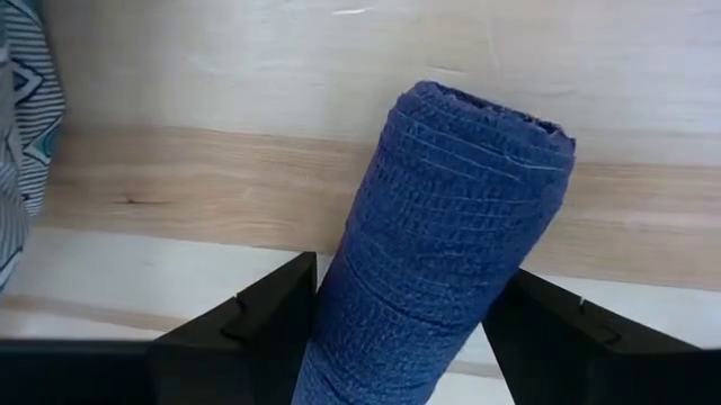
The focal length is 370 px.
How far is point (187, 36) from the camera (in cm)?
9.6
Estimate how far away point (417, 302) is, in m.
0.080
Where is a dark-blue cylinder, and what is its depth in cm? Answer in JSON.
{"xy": [438, 235], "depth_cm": 7.4}
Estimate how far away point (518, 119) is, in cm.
6.9
